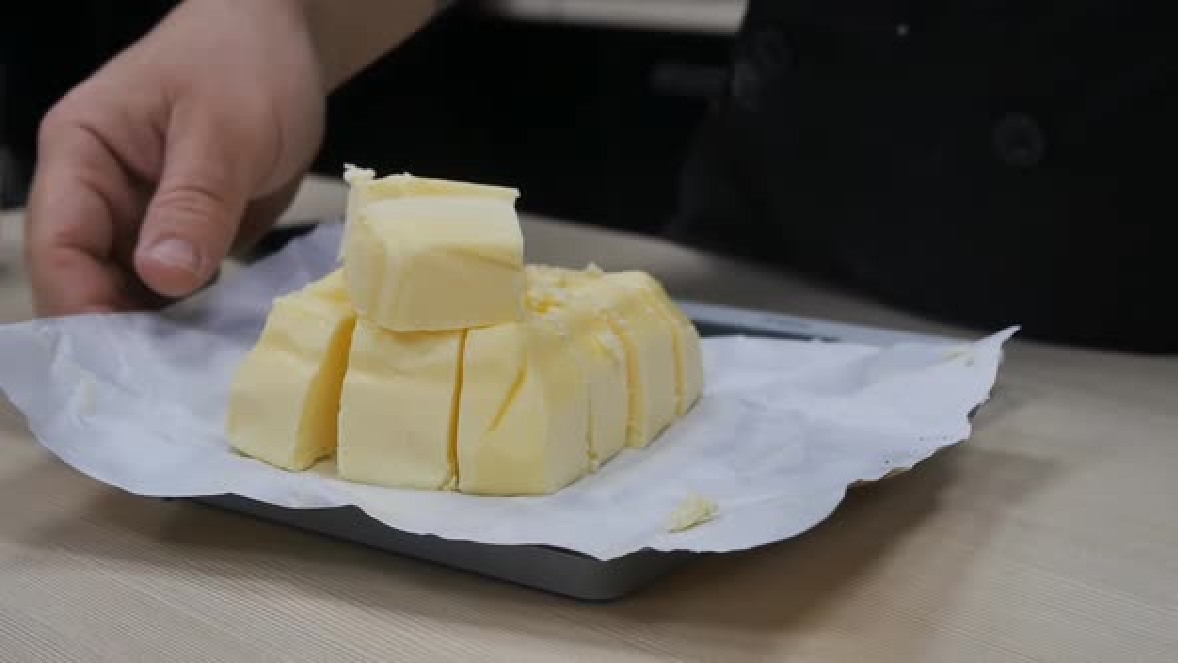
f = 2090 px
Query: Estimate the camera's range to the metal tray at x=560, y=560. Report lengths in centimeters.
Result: 59.2 cm
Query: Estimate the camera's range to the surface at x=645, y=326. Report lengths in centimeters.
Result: 69.9 cm
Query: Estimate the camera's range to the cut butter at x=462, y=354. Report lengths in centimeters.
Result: 64.1 cm
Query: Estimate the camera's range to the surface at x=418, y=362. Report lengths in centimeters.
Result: 64.4 cm
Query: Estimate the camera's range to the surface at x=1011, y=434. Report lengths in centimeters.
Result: 73.5 cm
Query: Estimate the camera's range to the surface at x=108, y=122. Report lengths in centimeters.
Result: 83.2 cm
